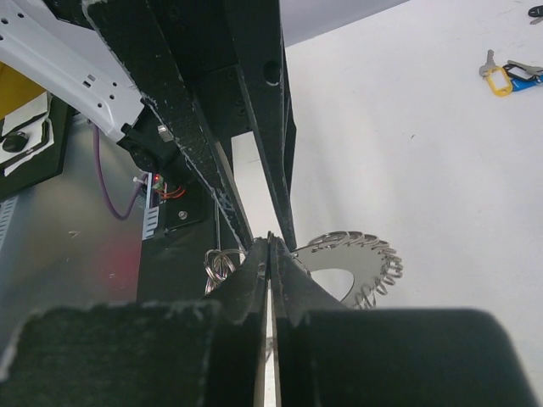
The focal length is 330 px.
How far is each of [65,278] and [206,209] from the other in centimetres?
27.0

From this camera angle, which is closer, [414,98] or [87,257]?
[414,98]

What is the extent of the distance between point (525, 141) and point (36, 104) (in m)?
1.001

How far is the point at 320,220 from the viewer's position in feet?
1.461

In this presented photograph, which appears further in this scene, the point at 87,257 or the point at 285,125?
the point at 87,257

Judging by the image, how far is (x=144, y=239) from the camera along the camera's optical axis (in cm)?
52.3

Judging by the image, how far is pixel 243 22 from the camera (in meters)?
0.120

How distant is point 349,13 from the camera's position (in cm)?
66.8

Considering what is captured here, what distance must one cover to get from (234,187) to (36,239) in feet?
2.058

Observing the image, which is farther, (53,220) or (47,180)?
(47,180)

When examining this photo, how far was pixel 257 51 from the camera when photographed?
0.125 metres

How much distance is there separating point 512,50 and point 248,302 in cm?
57.8

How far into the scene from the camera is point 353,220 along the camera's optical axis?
42.9 centimetres

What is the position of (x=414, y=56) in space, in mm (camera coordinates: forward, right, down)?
(522, 226, -241)

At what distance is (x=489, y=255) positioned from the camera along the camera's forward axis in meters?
0.359

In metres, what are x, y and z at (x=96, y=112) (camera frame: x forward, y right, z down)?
(0.400, -0.215, -0.117)

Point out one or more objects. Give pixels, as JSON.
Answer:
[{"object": "ring", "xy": [349, 264]}]

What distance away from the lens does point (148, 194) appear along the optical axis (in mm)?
576
